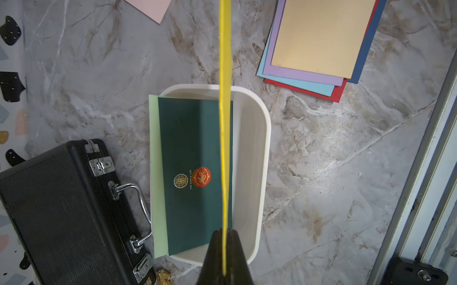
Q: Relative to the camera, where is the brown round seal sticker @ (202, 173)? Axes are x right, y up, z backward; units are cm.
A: (-3.5, -3.6, -24.3)
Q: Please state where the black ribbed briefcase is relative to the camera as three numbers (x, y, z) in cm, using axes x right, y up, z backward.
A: (-26.4, -8.3, -26.4)
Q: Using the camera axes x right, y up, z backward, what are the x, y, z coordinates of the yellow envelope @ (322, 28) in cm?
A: (13.7, 15.9, -22.6)
